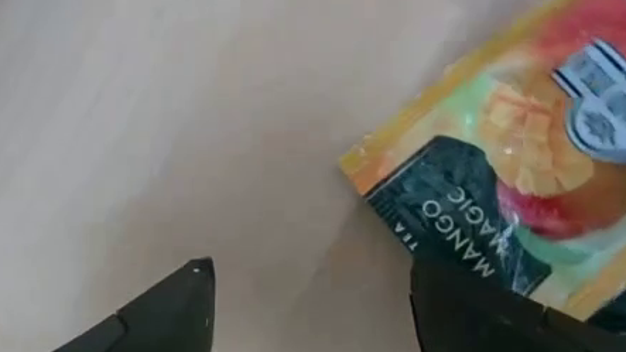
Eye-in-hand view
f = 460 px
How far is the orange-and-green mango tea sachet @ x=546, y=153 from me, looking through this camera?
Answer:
about 10.6 cm
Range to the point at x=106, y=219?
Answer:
about 10.8 cm
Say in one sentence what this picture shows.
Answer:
A colourful Mango Magic tea sachet lies on a pale surface, with the dark fingers of a gripper at the bottom of the view.
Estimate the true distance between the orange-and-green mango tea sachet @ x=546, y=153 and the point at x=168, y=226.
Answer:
about 8.8 cm
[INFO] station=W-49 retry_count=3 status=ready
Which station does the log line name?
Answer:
W-49
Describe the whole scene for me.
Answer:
A tea sachet with mango artwork and a dark label lies at an angle on the right side of a plain, pale surface, running out of the frame. Two black gripper fingers reach in from the bottom edge, and the one on the right overlaps the sachet. The left side of the surface is empty apart from soft shadows.
